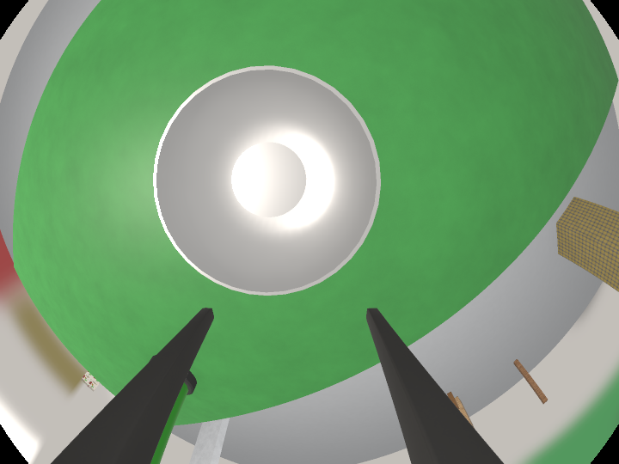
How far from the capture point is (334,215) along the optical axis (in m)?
0.18

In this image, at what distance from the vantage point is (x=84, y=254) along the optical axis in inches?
8.58

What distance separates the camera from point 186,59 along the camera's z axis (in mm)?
152

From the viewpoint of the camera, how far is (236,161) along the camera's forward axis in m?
0.18

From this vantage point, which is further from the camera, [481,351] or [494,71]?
[481,351]

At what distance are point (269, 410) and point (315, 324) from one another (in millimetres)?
2312

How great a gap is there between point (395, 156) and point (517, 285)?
2114 millimetres

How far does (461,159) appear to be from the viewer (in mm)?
183

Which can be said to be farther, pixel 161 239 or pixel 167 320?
pixel 167 320

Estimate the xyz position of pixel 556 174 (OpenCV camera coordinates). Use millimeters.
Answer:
(359, -84, 179)

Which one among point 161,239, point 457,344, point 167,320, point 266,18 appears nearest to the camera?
point 266,18

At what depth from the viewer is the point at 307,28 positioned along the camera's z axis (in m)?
0.15

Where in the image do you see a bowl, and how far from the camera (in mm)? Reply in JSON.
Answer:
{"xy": [266, 180], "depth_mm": 188}

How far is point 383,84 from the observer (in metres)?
0.16

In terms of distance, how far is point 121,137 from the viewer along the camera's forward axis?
0.567ft

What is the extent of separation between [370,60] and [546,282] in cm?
269.3

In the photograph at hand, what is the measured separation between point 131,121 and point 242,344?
0.960 ft

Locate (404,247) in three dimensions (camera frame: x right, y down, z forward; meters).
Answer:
(0.094, 0.016, 0.212)
